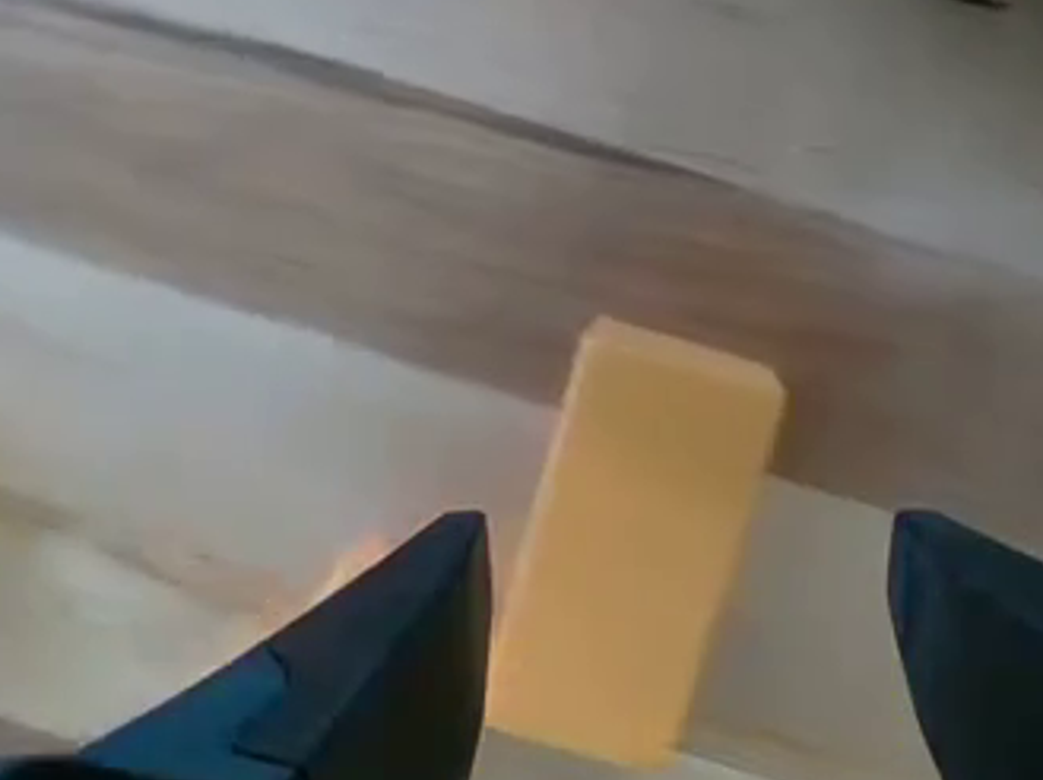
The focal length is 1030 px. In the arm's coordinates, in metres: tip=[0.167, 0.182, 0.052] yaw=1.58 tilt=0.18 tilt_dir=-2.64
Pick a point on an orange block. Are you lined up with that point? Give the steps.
Orange block: at (673, 407)
Going straight down, the gripper lands at: (704, 454)
Error right in the image ~ -0.004 m
Error up in the image ~ 0.007 m
Image right, in the arm's axes = (cos(yaw), sin(yaw)) = (cos(1.58), sin(1.58)) = (-0.009, 1.000)
Image up, in the arm's axes = (-sin(yaw), cos(yaw)) = (-1.000, -0.009)
Move = error right * image right + error up * image up = -0.004 * (-0.009, 1.000) + 0.007 * (-1.000, -0.009) = (-0.007, -0.004) m
New position = tip + move = (0.167, 0.182) + (-0.007, -0.004) = (0.160, 0.178) m
Length of the move = sqrt((-0.007)**2 + (-0.004)**2) = 0.008 m
Lined up (within 0.02 m)? 0.008 < 0.02, so yes
